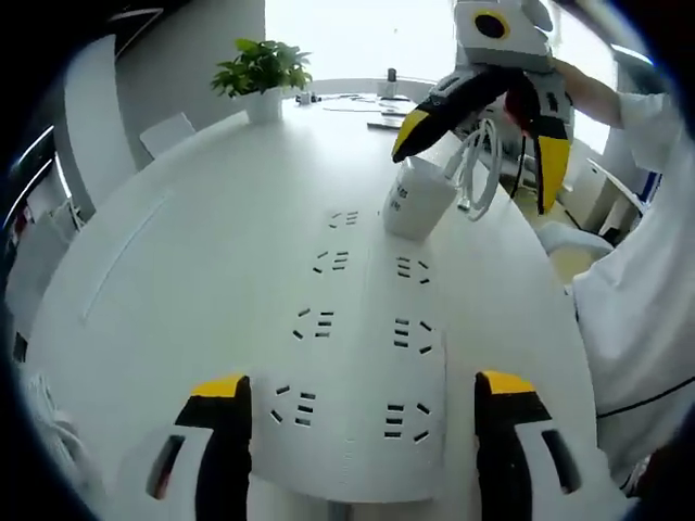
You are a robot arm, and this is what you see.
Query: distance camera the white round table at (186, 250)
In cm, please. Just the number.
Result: 20
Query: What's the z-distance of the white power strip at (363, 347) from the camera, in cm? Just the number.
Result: 11
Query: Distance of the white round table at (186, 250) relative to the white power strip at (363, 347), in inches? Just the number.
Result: 9
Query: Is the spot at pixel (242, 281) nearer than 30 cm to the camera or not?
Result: Yes
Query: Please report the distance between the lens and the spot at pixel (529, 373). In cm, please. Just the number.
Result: 12
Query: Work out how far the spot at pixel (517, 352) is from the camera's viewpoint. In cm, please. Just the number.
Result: 13
